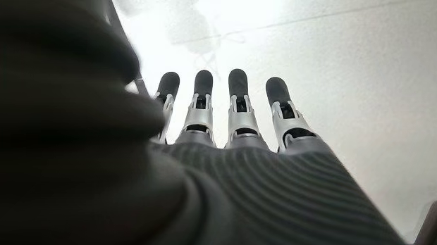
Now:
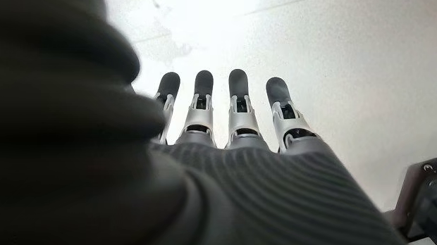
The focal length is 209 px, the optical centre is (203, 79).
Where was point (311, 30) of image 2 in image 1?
[329, 48]
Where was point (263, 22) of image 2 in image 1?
[278, 37]
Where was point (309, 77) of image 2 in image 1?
[324, 96]
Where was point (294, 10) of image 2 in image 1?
[312, 27]
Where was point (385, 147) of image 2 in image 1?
[407, 178]
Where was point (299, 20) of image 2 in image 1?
[316, 37]
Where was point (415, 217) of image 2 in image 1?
out of view
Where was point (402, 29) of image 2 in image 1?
[434, 55]
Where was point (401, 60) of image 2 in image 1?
[432, 87]
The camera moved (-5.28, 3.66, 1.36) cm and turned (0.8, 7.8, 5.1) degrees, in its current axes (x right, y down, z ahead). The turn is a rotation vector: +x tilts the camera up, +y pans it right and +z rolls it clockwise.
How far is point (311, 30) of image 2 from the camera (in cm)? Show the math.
Match in image 1: (329, 48)
Lens distortion: small
With the camera's turn undone = (329, 48) rotated by (-0.8, -7.8, -5.1) degrees = (290, 44)
Disparity in x = 290 - 311 = -21 px
Pixels from centre = 290 - 203 = 87 px
Depth = (focal length × move right - pixels from centre × move ahead) / disparity = (209 × (-5.28) - 87 × 1.36) / (-21) = (-1103.52 - 118.32) / (-21) = -1221.84 / (-21) = 58.2 cm
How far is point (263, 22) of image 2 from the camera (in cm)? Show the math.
Match in image 1: (278, 37)
Lens distortion: small
With the camera's turn undone = (278, 37) rotated by (-0.8, -7.8, -5.1) degrees = (243, 37)
Disparity in x = 243 - 263 = -20 px
Pixels from centre = 243 - 203 = 40 px
Depth = (focal length × move right - pixels from centre × move ahead) / disparity = (209 × (-5.28) - 40 × 1.36) / (-20) = (-1103.52 - 54.4) / (-20) = -1157.92 / (-20) = 57.9 cm
